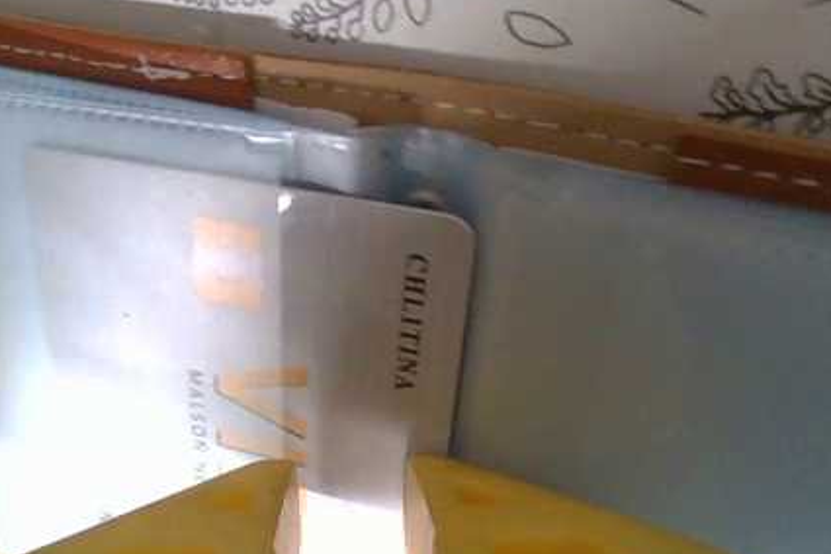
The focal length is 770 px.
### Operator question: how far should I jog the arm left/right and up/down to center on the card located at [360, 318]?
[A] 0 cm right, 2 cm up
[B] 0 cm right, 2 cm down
A

